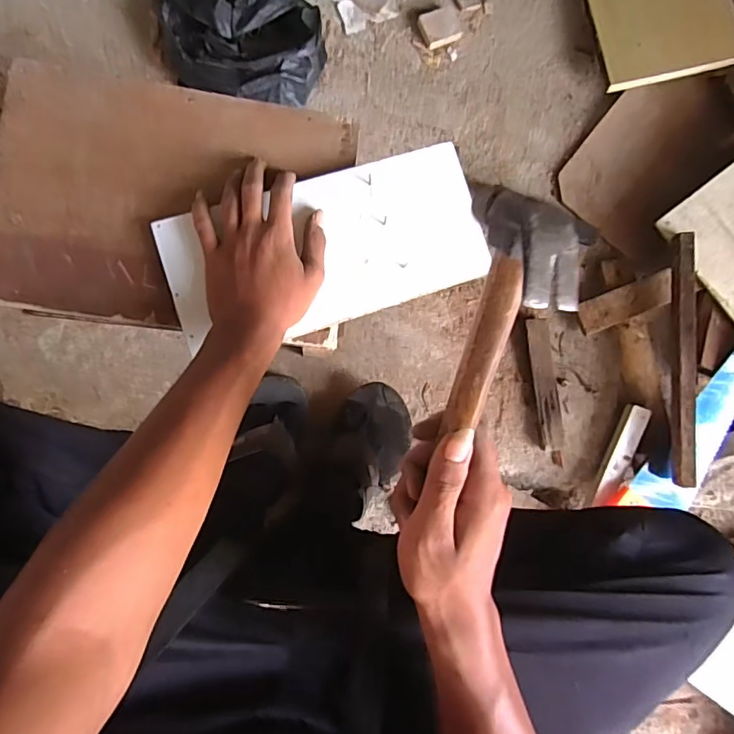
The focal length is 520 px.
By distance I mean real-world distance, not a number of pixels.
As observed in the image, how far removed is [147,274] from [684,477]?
2.248 ft

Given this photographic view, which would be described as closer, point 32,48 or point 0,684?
point 0,684

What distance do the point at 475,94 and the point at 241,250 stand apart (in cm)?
50.1

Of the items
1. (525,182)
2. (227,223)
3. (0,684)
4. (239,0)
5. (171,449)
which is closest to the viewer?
(0,684)

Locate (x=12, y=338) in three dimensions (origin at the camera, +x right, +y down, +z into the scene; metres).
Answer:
(-0.443, -0.038, 0.652)

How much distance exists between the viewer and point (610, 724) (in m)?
0.431

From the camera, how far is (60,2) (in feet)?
2.213

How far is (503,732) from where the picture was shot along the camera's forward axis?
0.323 meters

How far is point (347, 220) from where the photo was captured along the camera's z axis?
47.4 cm

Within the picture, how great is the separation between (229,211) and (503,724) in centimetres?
42.0

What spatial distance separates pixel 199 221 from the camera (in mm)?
444

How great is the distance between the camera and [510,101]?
750mm

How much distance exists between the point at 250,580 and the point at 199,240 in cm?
36.9

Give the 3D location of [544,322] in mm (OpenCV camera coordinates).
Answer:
(245, -63, 720)

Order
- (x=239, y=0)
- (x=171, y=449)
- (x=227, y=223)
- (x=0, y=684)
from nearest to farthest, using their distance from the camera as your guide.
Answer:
(x=0, y=684)
(x=171, y=449)
(x=227, y=223)
(x=239, y=0)

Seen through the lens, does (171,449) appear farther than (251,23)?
No

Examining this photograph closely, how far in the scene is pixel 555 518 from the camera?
1.758 feet

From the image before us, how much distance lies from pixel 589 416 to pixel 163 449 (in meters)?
0.613

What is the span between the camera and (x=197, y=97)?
1.579ft

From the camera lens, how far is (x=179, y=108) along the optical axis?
48.1 cm

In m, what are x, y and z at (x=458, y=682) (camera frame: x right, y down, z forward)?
(0.055, 0.189, 0.321)

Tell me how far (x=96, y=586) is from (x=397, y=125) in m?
0.666
